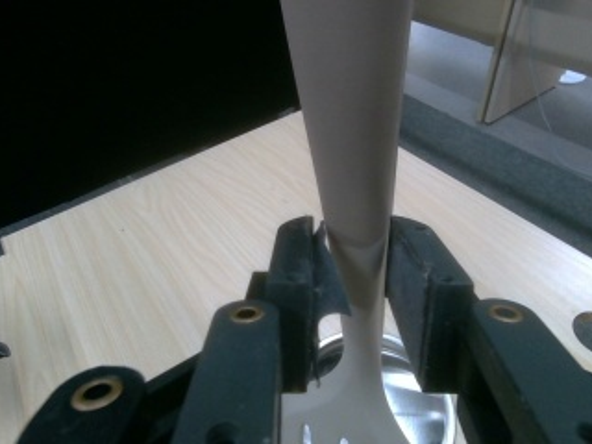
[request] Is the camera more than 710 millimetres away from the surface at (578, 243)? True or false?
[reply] True
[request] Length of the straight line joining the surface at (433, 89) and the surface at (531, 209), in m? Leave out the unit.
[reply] 0.892
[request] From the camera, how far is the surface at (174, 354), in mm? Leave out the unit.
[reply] 391
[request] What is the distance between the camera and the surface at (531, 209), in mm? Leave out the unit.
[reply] 1398
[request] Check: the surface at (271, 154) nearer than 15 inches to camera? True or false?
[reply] False
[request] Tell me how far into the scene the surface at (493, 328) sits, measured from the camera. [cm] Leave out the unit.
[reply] 6.4
